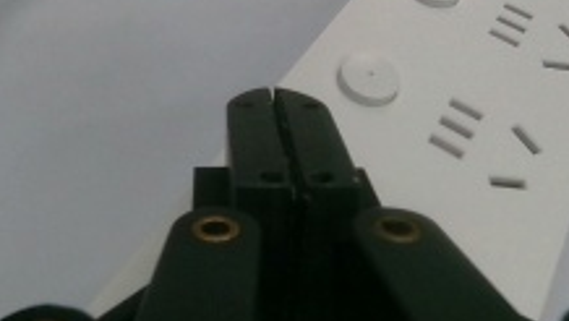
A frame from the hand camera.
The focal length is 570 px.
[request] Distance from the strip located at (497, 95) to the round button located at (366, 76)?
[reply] 1.3 inches
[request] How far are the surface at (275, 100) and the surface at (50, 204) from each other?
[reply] 2.7 inches
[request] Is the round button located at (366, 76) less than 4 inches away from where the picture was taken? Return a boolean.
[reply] False
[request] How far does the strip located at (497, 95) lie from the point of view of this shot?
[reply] 5.6 inches
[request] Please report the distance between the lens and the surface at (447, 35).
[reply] 5.9 inches
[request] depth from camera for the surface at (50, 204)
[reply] 5.4 inches
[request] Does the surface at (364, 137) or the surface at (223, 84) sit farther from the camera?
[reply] The surface at (223, 84)
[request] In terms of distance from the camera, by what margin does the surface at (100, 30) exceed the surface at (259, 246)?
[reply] 4.1 inches
